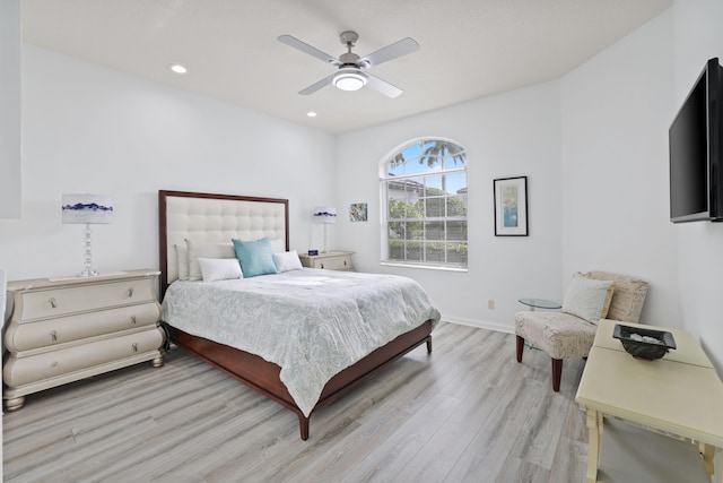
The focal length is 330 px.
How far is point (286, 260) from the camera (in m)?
4.09
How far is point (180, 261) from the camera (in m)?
3.54
